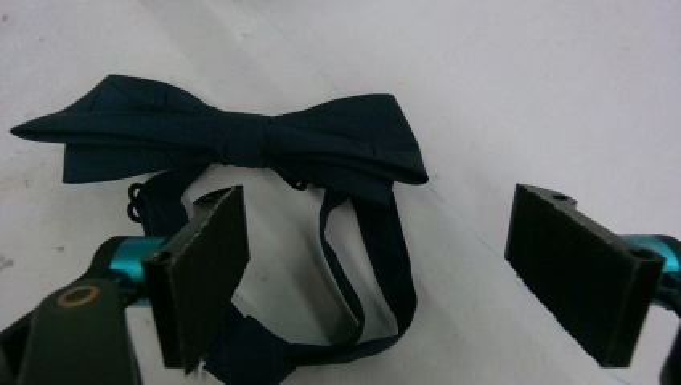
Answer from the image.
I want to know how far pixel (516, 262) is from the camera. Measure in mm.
94 millimetres
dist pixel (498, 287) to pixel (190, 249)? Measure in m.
0.105 metres
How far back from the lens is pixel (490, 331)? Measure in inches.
4.7 inches
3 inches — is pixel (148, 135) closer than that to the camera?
no
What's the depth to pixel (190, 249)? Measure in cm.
6.8 centimetres
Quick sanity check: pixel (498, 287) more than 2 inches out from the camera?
yes
